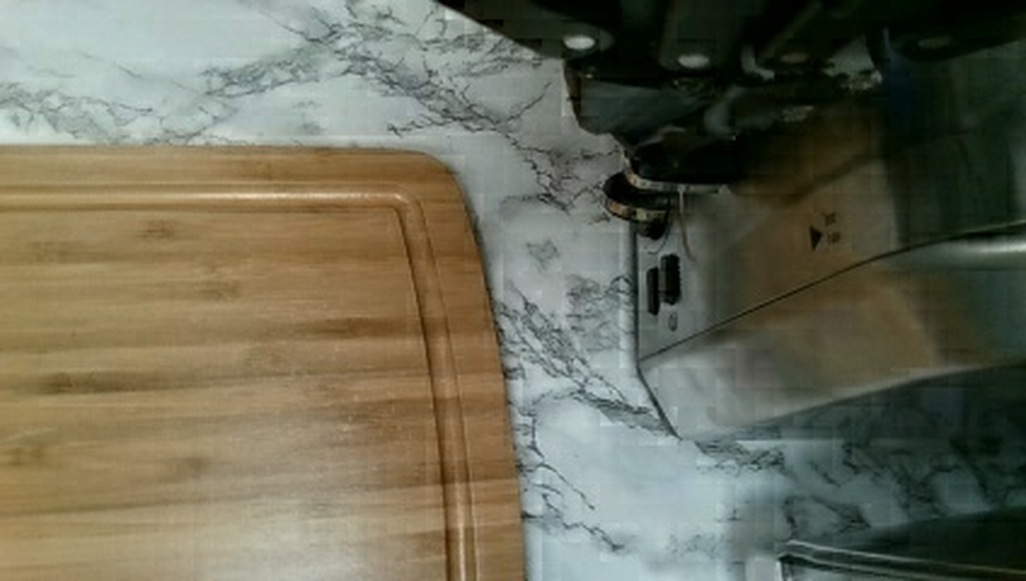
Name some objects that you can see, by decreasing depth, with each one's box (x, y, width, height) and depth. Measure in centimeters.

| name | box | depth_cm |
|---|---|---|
| wooden cutting board | [0, 148, 523, 433] | 25.1 |
| black metal object | [603, 174, 70, 66] | 24.6 |
| stainless steel toaster | [634, 41, 392, 395] | 14.7 |

